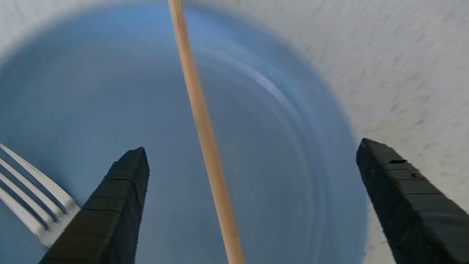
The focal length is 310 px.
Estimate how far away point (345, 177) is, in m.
0.175
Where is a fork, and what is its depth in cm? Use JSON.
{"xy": [48, 226], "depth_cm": 17.0}
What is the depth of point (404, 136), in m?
0.182
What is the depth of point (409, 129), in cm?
18.2
